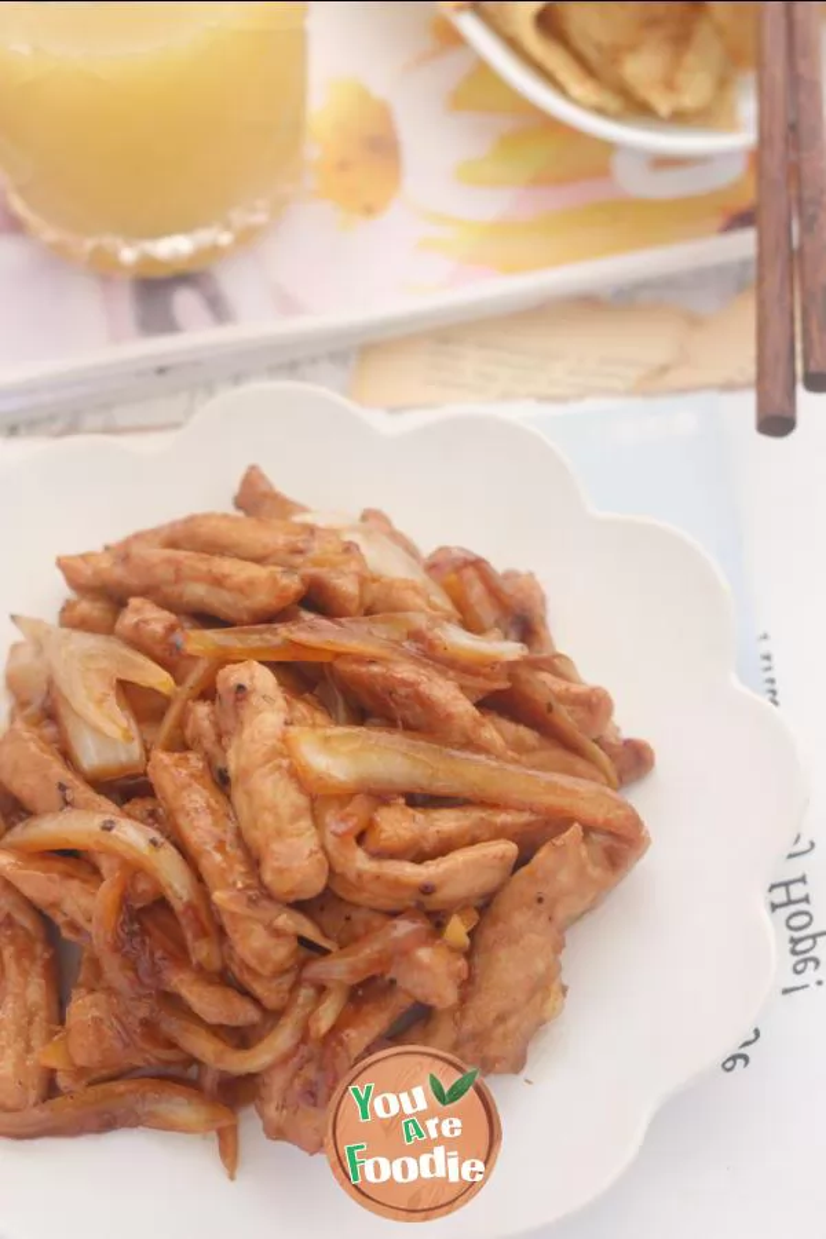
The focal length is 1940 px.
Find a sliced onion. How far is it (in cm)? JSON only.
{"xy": [449, 777], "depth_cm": 38.0}
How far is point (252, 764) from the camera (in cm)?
37.1
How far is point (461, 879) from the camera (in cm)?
37.0
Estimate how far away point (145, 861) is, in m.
0.372
